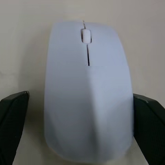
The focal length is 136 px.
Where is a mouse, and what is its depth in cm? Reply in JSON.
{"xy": [87, 93], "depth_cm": 7.8}
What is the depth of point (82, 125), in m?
0.074
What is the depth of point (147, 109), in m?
0.073
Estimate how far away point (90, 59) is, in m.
0.089
